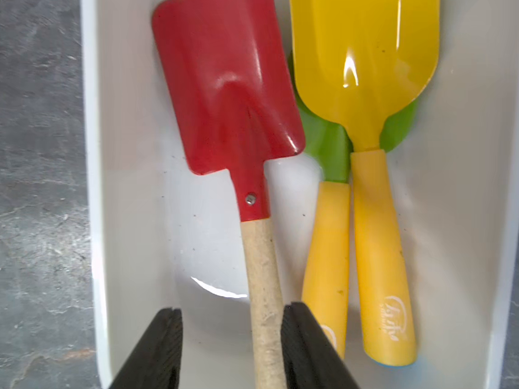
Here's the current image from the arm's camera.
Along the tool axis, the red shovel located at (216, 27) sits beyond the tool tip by 4.0 in.
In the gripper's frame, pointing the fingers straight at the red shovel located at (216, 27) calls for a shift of 0.4 in left and 2.9 in up.
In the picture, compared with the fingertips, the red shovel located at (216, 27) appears higher.
